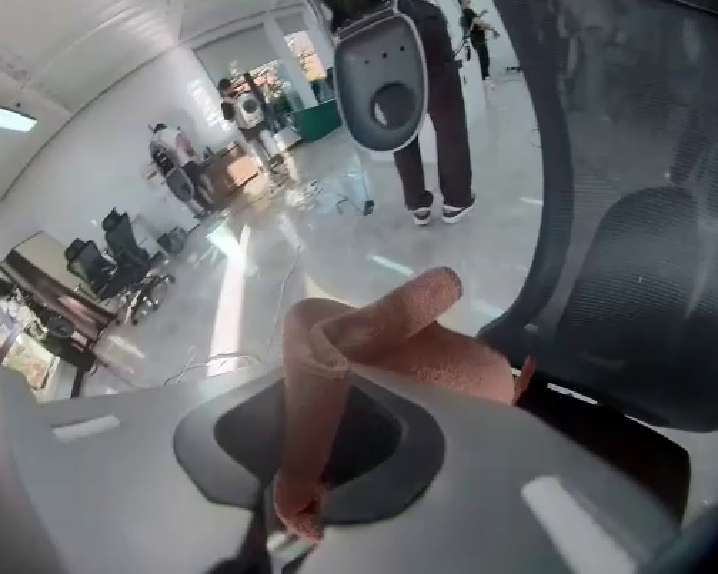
[INFO] the spot at (142, 130) depth estimate: 1.75 m
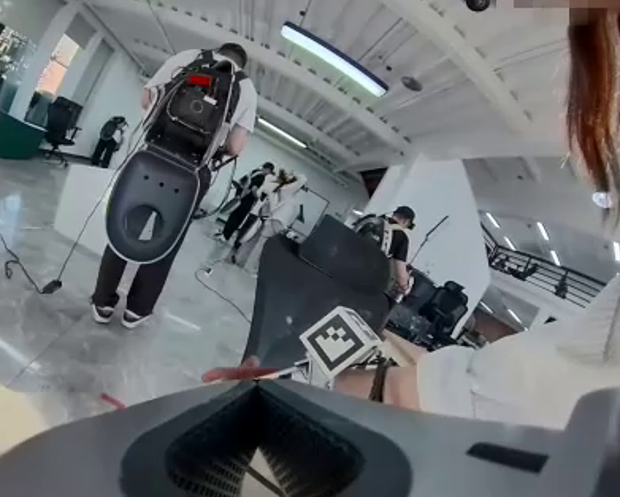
[INFO] the spot at (451, 197) depth estimate: 4.06 m
